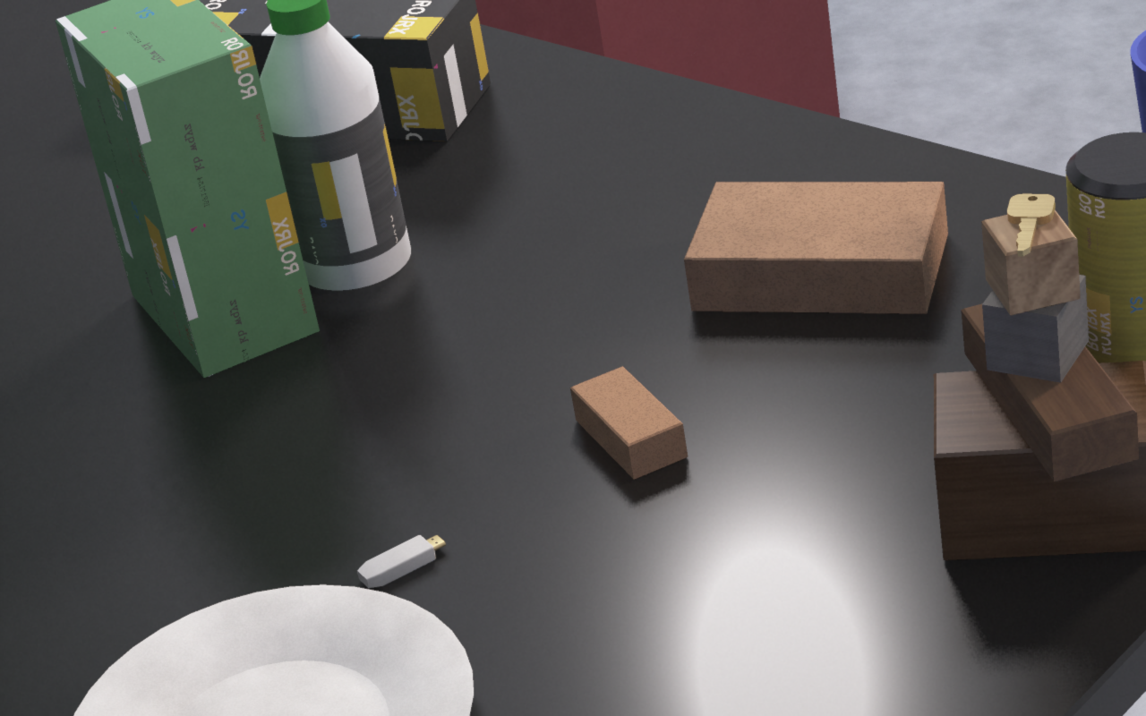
> Depth order question: does point 904,86 come after the box near 628,422 going away from the camera?
Yes.
> Of the bottle near 332,150 and the cube near 1036,337, which has the smaller depth?
cube
> What is the Euclidean distance between the plug near 399,560 and point 622,690 in m?
0.14
